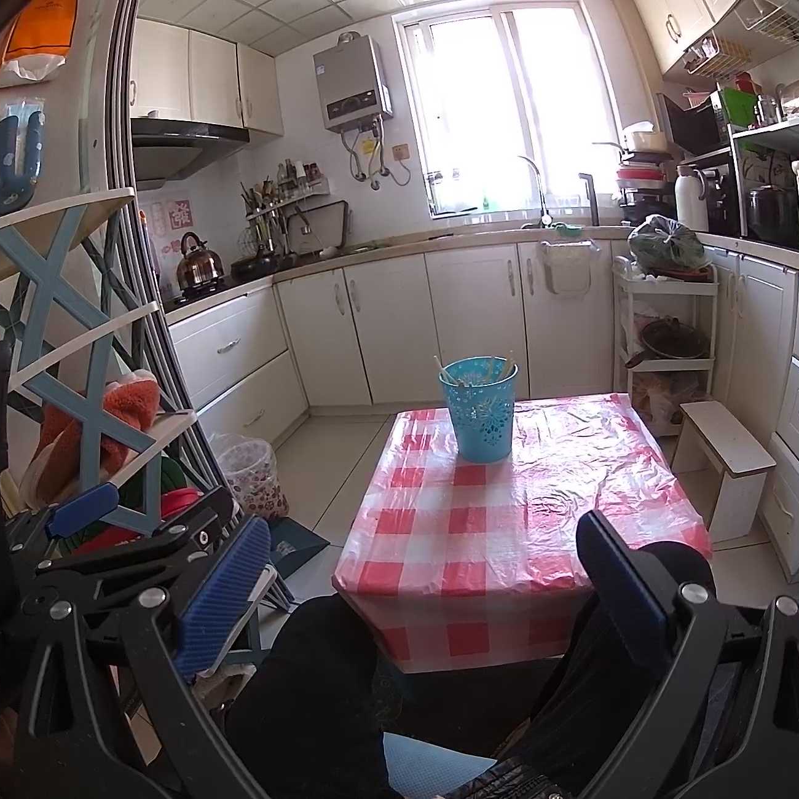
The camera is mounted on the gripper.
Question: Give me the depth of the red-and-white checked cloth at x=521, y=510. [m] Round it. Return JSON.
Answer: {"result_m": 0.54}

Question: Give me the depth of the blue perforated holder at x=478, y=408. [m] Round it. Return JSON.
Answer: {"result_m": 0.61}

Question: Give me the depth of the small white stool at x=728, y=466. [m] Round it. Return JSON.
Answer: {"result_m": 0.71}

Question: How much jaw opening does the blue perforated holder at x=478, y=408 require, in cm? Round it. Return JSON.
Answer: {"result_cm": 11}

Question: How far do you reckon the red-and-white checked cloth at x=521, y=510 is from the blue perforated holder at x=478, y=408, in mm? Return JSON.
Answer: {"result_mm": 178}

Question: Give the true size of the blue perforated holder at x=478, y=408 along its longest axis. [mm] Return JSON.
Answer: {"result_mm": 200}

